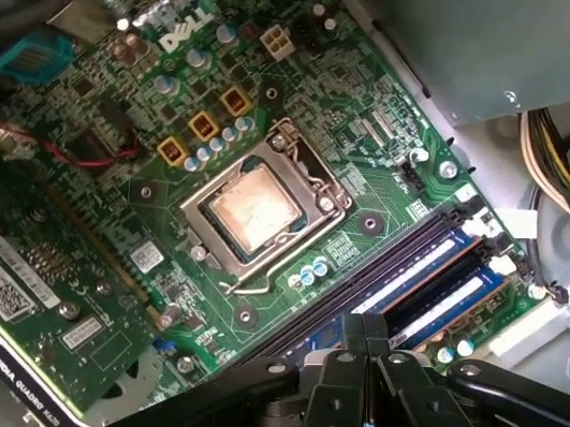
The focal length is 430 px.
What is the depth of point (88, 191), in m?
0.20
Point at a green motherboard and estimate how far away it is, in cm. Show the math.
Location: (274, 152)
Edge pixels: (81, 43), (282, 322)
Size in the image = √((282 - 81)² + (322 - 43)²) = 344 px
Actual size ≈ 16.0 cm
Depth = focal length · actual size / size in the image = 430 · 16.0 / 344 = 20.0 cm
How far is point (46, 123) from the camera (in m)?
0.20
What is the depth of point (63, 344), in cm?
14.5
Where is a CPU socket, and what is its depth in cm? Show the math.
Location: (278, 197)
Edge pixels: (207, 250), (322, 161)
Size in the image = √((322 - 207)² + (250 - 161)²) = 145 px
Actual size ≈ 6.7 cm
Depth = focal length · actual size / size in the image = 430 · 6.7 / 145 = 19.9 cm
